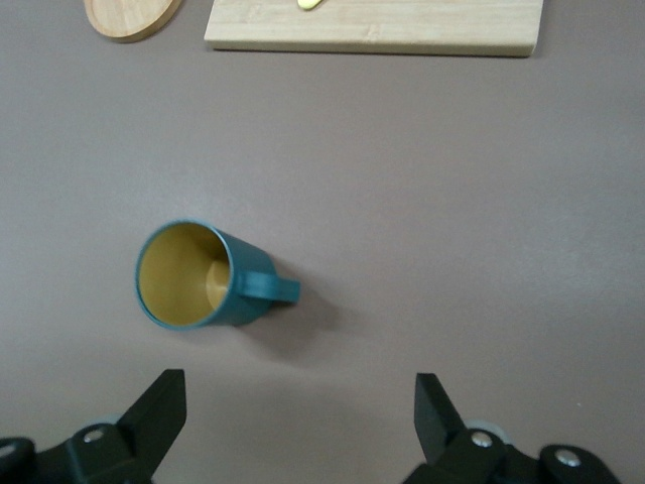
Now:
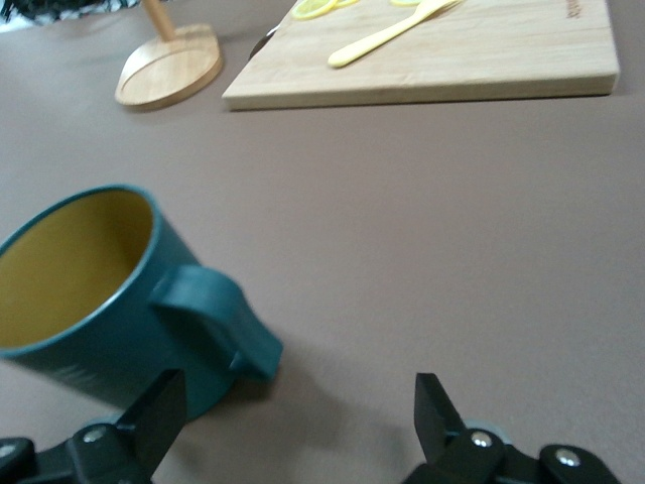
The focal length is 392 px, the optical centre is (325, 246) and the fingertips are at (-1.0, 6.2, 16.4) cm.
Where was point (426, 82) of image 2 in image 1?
[386, 39]
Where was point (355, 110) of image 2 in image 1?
[326, 58]
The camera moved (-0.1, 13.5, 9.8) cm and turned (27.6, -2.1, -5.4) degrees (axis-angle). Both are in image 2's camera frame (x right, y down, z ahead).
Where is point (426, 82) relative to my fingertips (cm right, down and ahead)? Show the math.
Same point in image 1: (386, 39)
Lens distortion: small
Without the rotation = (386, 39) rotated by (-27.6, 2.1, 5.4) degrees = (402, 250)
Disparity in y = 250 − 82 = 168 px
Pixels from centre = 250 − 246 = 4 px
Depth = (focal length × move down − pixels from centre × move ahead) ÷ disparity = (392 × 13.5 − 4 × 9.8) ÷ 168 = (5292 − 39.2) ÷ 168 = 5252.8 ÷ 168 = 31.3 cm
Right of the camera ≈ 8.1 cm
Down from the camera ≈ -13.2 cm
Offset = (right, down, depth) − fingertips = (8.1, -13.2, 31.3) − (-1.0, 6.2, 16.4) = (9.1, -19.4, 14.9) cm
Is that point where the fingertips would close? no
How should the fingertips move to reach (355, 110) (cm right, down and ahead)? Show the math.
Same point in image 1: (326, 58)
Lens distortion: small
Without the rotation = (326, 58) rotated by (-27.6, 2.1, 5.4) degrees = (347, 261)
Disparity in y = 261 − 110 = 151 px
Pixels from centre = 261 − 246 = 15 px
Depth = (focal length × move down − pixels from centre × move ahead) ÷ disparity = (392 × 13.5 − 15 × 9.8) ÷ 151 = (5292 − 147) ÷ 151 = 5145 ÷ 151 = 34.1 cm
Right of the camera = (x − centre x) × depth ÷ focal length = (355 − 325) × 34.1 ÷ 392 = 2.6 cm
Down from the camera = (y − centre y) × depth ÷ focal length = (110 − 246) × 34.1 ÷ 392 = -11.8 cm
Offset = (right, down, depth) − fingertips = (2.6, -11.8, 34.1) − (-1.0, 6.2, 16.4) = (3.6, -18.0, 17.7) cm
Is that point where the fingertips would close? no
